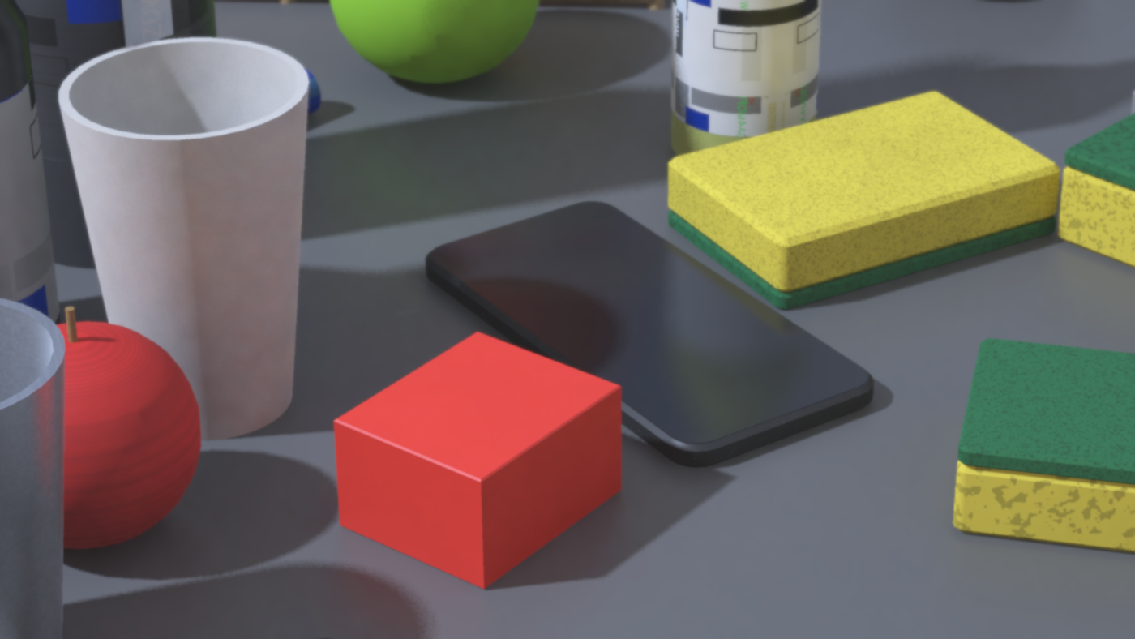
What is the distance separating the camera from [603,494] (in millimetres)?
798

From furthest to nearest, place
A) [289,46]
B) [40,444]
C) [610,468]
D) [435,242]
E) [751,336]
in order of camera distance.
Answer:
[289,46] > [435,242] > [751,336] > [610,468] > [40,444]

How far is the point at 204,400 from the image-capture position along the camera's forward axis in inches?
32.45

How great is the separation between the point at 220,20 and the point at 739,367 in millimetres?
359

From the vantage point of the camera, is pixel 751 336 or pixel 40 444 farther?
pixel 751 336

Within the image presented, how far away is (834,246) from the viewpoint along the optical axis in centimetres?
89.8

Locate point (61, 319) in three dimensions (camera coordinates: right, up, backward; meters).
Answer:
(-0.166, 0.000, -0.900)

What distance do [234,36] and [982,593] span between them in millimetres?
468

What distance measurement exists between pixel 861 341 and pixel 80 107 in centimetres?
25.9

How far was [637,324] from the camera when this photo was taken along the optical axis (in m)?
0.877

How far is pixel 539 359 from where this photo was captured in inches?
31.55

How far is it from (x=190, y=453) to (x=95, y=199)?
0.083m

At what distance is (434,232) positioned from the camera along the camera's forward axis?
0.952 m

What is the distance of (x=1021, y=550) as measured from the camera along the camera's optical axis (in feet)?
2.548

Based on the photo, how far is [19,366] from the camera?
71.3 centimetres

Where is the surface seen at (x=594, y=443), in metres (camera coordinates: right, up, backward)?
(0.008, -0.035, -0.786)

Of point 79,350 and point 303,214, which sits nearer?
point 79,350
